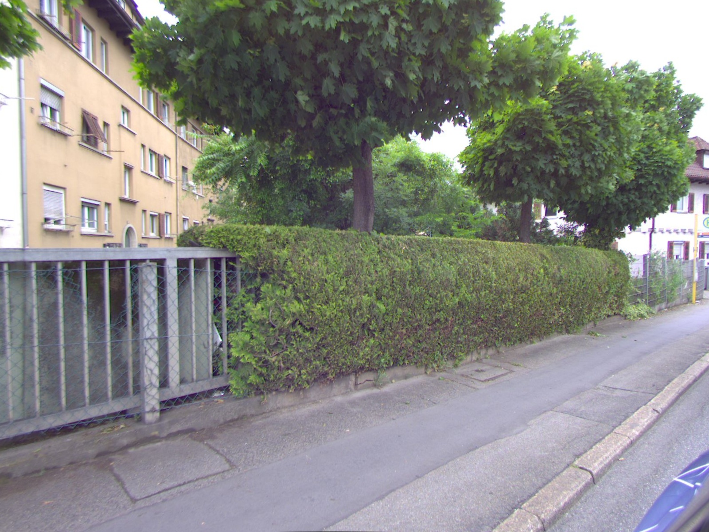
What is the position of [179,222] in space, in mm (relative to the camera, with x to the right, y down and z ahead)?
(-10351, -2448, 25480)

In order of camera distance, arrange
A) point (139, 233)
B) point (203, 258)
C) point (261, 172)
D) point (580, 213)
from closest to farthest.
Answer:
point (203, 258), point (580, 213), point (261, 172), point (139, 233)

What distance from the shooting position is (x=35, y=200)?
12071 mm

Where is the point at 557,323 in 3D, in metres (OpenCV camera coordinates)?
(3.59, 0.99, 7.99)

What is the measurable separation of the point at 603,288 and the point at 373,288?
23.4ft

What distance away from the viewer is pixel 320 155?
15.8ft

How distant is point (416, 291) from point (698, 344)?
640 centimetres

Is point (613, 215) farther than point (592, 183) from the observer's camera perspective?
Yes

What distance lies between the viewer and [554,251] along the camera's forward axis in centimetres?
765

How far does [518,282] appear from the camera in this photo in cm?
658

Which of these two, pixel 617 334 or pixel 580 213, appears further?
pixel 580 213

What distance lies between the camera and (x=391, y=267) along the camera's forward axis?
4.71 metres

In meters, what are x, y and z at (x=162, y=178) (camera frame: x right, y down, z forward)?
(-10.14, -4.44, 22.74)

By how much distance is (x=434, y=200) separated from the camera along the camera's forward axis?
13948mm

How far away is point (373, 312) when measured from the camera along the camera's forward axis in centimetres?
444

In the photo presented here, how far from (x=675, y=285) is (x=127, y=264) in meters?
17.5

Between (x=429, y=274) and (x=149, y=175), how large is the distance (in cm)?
1947

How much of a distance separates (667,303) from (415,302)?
13.2 meters

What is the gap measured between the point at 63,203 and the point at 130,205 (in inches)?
199

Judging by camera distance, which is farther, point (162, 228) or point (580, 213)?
point (162, 228)

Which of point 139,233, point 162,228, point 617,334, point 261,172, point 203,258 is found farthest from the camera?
point 162,228

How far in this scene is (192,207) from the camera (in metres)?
28.0

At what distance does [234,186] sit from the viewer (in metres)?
11.4
